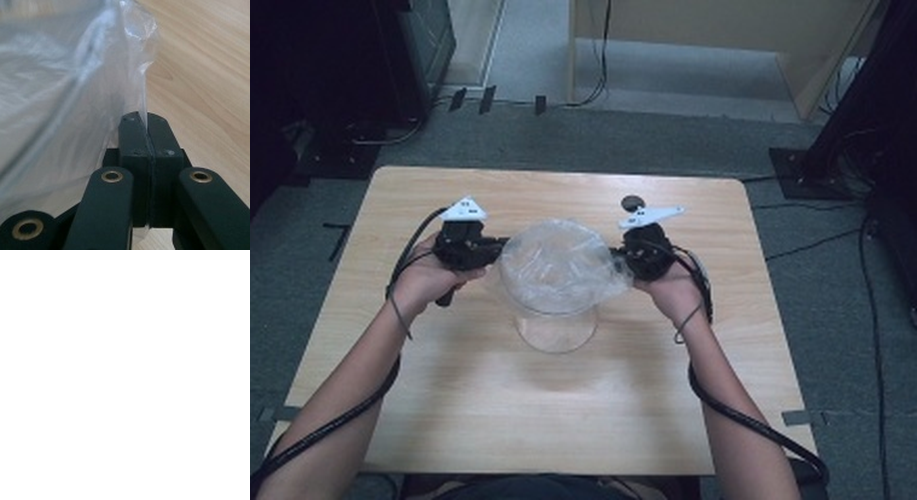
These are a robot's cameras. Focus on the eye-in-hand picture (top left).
far object the spot at pixel (5, 178) vs the spot at pixel (222, 91) = spot at pixel (222, 91)
camera depth of the spot at pixel (16, 165) (cm) = 21
the spot at pixel (52, 161) farther than the spot at pixel (153, 173) by (cm) = 13
range the spot at pixel (16, 165) to the spot at pixel (178, 179) (cm) = 17
the spot at pixel (178, 179) range from camera (cm) = 7
the spot at pixel (192, 184) camera depth (cm) = 7
